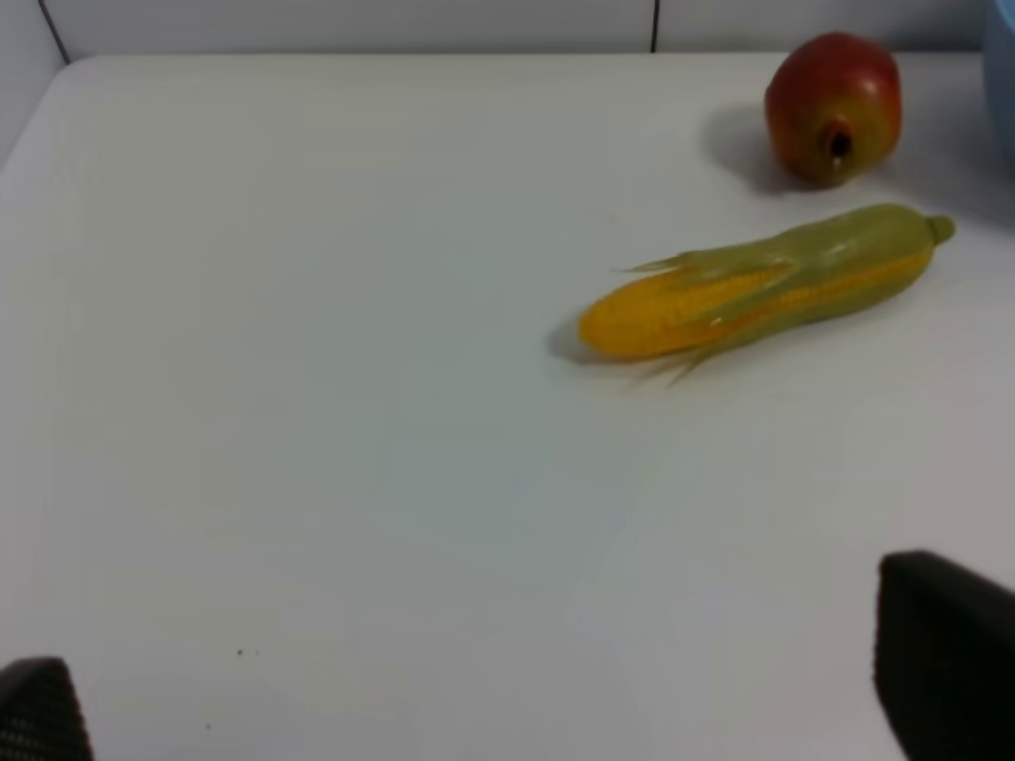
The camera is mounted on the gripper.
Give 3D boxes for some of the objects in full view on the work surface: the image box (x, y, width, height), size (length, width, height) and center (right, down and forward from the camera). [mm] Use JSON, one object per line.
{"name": "yellow corn cob", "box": [580, 205, 373, 156], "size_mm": [180, 34, 41], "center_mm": [121, -39, 436]}

